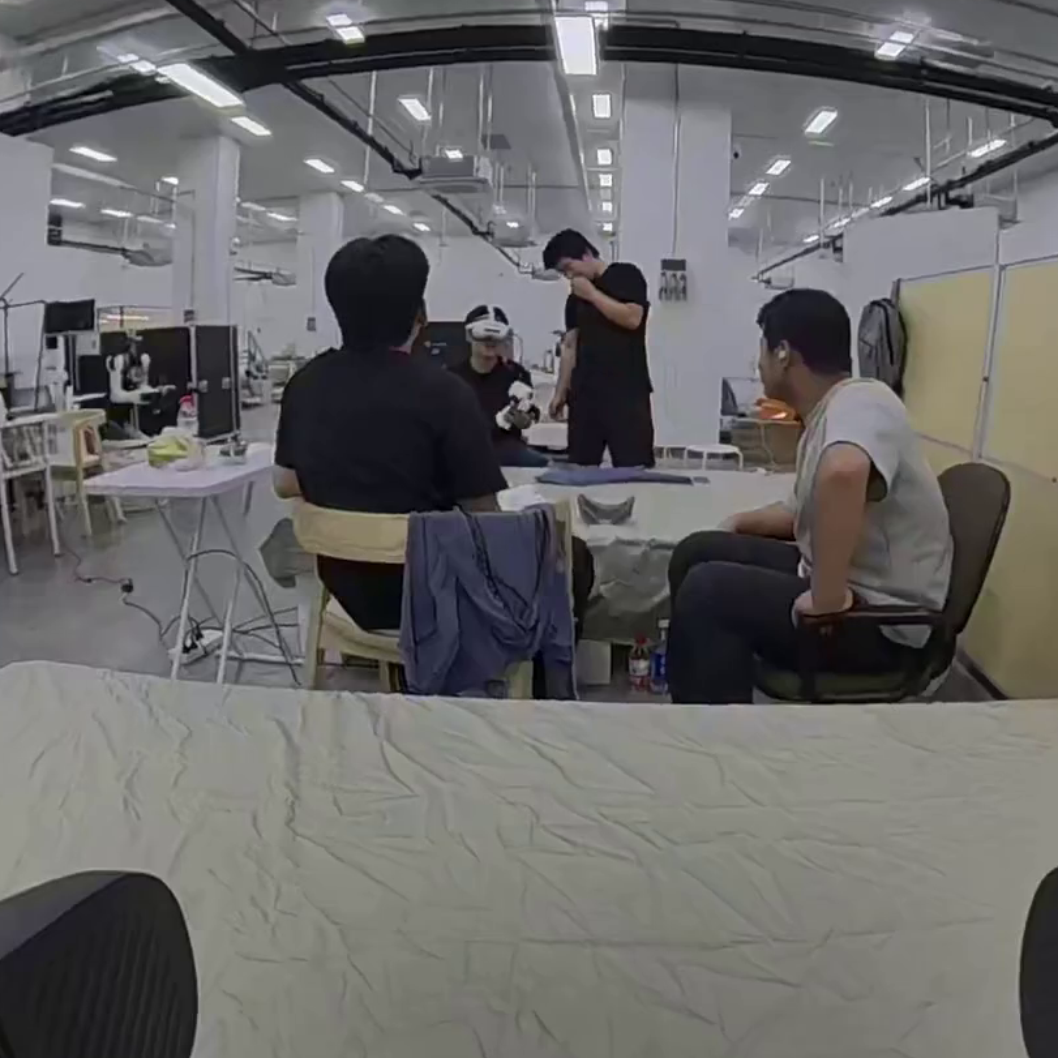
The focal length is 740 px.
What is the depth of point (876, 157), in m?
7.279
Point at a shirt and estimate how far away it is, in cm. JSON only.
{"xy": [900, 557], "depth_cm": 139.5}
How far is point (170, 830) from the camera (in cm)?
71.3
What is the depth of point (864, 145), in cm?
732.0
